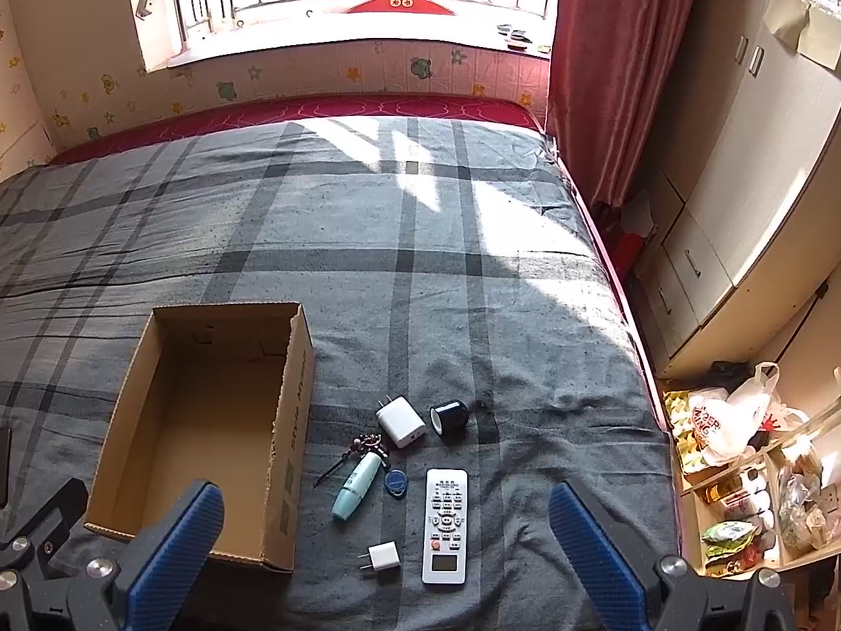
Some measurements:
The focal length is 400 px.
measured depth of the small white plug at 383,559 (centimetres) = 39
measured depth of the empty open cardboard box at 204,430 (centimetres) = 50
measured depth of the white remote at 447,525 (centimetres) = 42
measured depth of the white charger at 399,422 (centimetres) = 48
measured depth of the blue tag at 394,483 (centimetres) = 46
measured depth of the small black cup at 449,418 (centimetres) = 48
